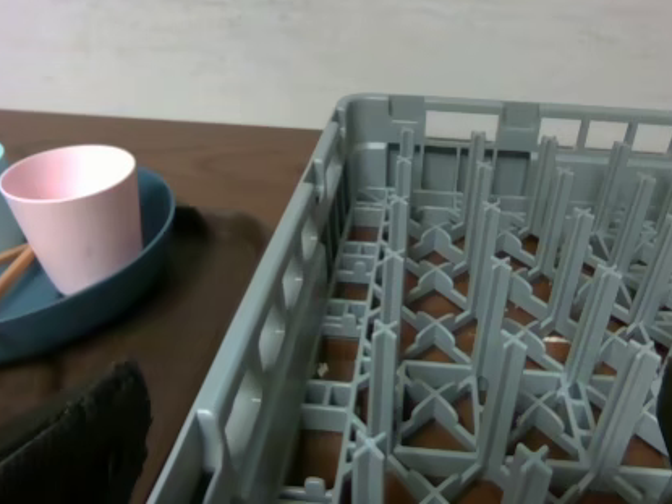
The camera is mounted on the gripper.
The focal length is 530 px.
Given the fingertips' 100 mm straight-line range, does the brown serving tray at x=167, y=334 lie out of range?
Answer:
Yes
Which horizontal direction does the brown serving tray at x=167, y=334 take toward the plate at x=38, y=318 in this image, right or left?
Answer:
Left
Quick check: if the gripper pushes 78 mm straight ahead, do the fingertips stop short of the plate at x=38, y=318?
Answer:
Yes
